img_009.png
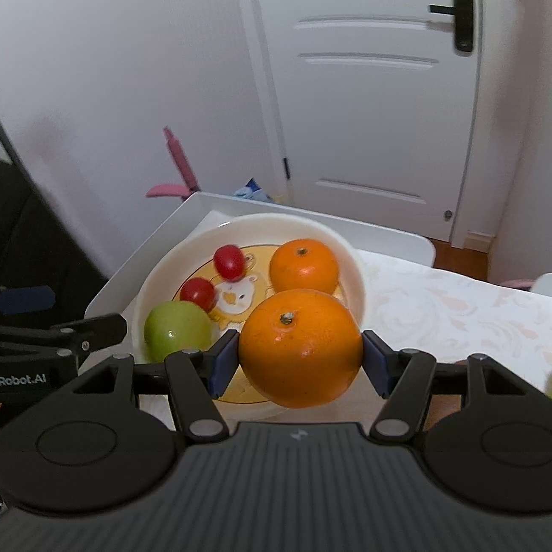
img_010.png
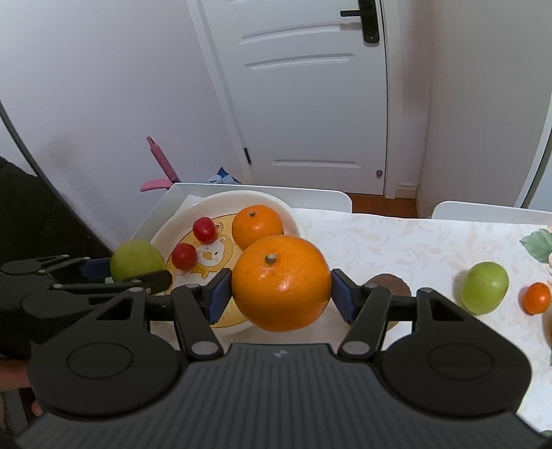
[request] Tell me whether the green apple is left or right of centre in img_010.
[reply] Left
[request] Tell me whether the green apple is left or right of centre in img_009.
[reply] Left
